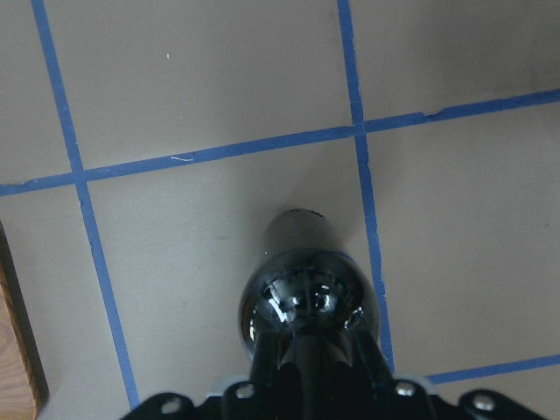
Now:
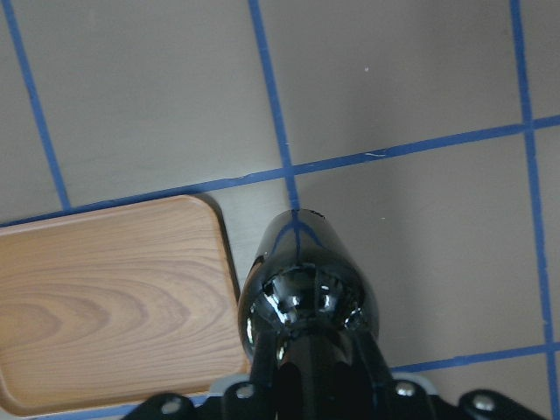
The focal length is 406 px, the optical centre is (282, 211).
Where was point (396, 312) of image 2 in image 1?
[217, 346]
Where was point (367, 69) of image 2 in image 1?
[169, 56]
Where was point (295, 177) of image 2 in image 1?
[87, 183]
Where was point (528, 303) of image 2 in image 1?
hidden
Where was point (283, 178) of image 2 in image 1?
[72, 184]
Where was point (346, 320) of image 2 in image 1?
moved
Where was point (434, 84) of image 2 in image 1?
[247, 76]
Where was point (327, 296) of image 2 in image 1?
moved
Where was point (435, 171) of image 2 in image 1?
[253, 179]
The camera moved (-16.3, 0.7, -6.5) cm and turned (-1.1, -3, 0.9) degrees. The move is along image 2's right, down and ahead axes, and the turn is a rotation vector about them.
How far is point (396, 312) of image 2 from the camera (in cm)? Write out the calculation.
Match in image 1: (217, 346)
Lens distortion: small
Corrected for the turn = (217, 346) rotated by (1.1, 3, -0.9) degrees = (241, 337)
Shift in x = 241 - 396 = -155 px
Pixels from centre = 241 - 282 = -41 px
Depth = (focal length * move right - pixels from centre * move ahead) / shift = (406 * (-16.3) - (-41) * (-6.5)) / (-155) = (-6617.8 - 266.5) / (-155) = -6884.3 / (-155) = 44.4 cm
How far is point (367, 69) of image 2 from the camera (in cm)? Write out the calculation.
Match in image 1: (169, 56)
Lens distortion: small
Corrected for the turn = (169, 56) rotated by (1.1, 3, -0.9) degrees = (188, 51)
Shift in x = 188 - 367 = -179 px
Pixels from centre = 188 - 282 = -94 px
Depth = (focal length * move right - pixels from centre * move ahead) / shift = (406 * (-16.3) - (-94) * (-6.5)) / (-179) = (-6617.8 - 611) / (-179) = -7228.8 / (-179) = 40.4 cm
